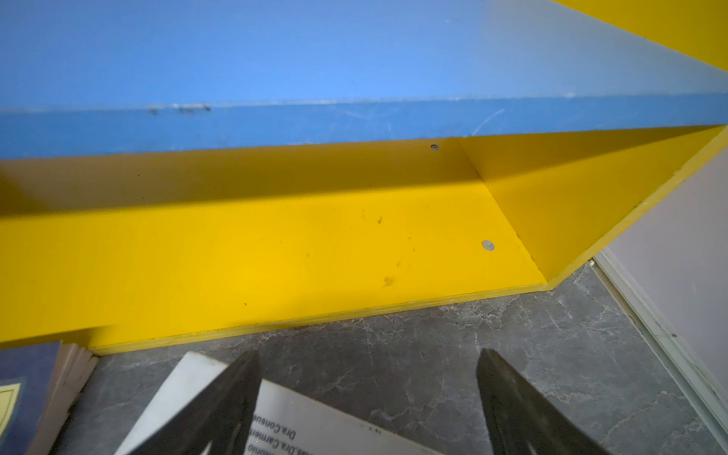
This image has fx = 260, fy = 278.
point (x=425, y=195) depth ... 24 centimeters
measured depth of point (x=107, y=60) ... 8 centimeters
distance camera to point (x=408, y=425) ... 14 centimeters
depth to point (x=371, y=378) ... 15 centimeters
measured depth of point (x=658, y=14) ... 12 centimeters
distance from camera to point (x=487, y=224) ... 22 centimeters
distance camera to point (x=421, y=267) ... 19 centimeters
